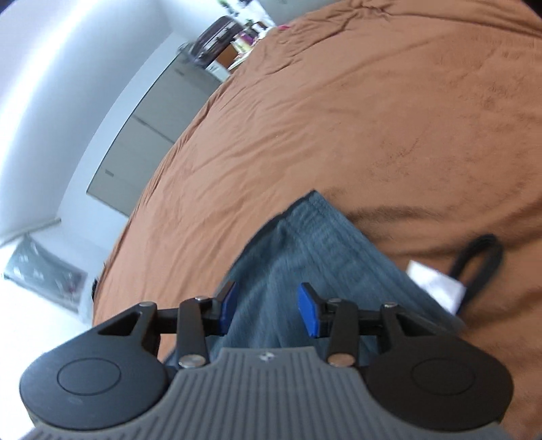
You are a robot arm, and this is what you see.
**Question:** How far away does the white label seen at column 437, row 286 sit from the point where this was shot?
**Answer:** 5.3 inches

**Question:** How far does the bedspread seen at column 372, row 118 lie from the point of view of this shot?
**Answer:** 10.2 inches

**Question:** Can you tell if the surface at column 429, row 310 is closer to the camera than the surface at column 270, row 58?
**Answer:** yes

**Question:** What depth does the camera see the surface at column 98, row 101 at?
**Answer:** 84.4 inches

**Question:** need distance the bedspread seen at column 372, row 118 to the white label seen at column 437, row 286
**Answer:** 8.2 inches

